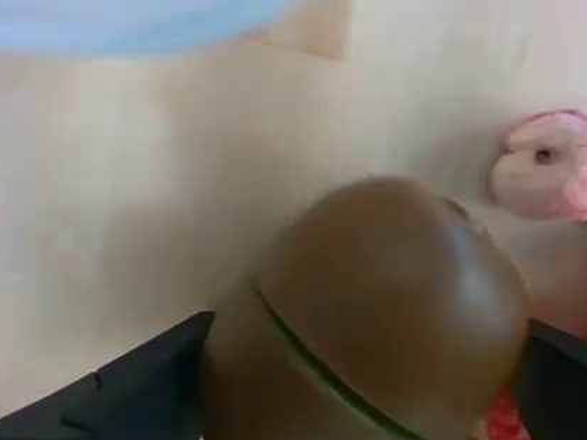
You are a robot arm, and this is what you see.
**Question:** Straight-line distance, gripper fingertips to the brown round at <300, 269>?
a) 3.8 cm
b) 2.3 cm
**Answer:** a) 3.8 cm

